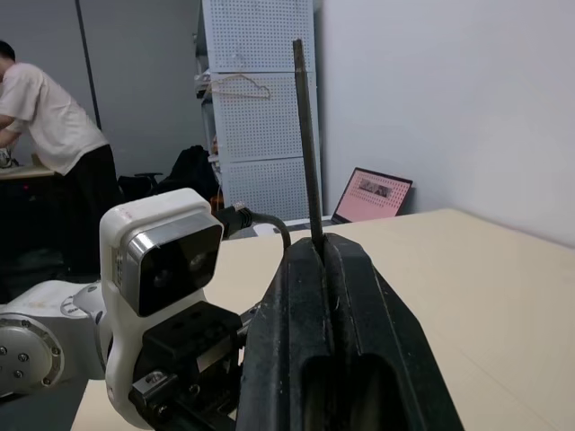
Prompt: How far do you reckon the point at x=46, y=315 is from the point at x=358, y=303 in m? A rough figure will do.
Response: Looks like 0.22 metres.

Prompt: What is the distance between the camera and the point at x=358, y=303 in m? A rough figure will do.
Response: 0.07 metres.

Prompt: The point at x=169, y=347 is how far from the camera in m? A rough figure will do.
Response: Maybe 0.16 metres.

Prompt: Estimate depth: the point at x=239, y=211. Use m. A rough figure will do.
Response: The camera is 0.20 metres from the point at x=239, y=211.

